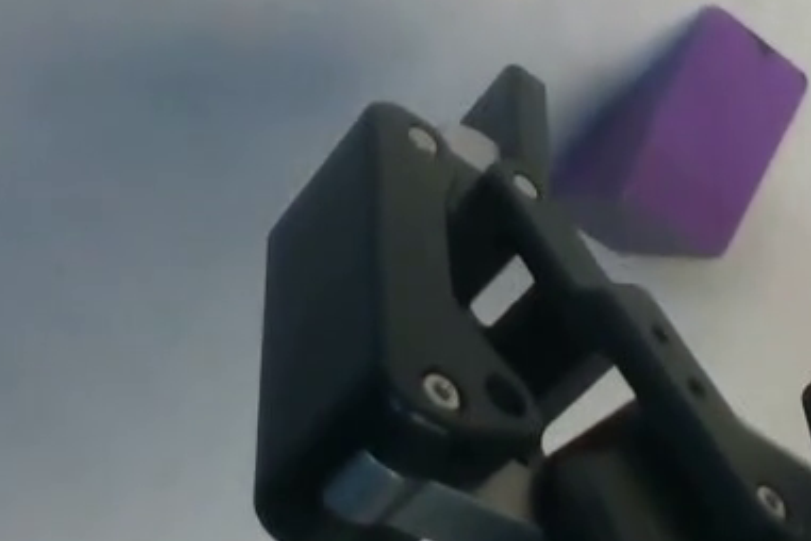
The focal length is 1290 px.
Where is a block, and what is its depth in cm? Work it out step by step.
Pixel: (660, 177)
Endpoints: (609, 245), (769, 45)
Apparent size = √((769 - 609)² + (245 - 45)²) = 256 px
Physical size ≈ 5.3 cm
Distance = focal length · physical size / apparent size = 1290 · 5.3 / 256 = 26.7 cm
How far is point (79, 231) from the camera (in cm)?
30.0
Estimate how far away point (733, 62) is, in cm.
25.9
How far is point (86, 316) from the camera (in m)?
0.319
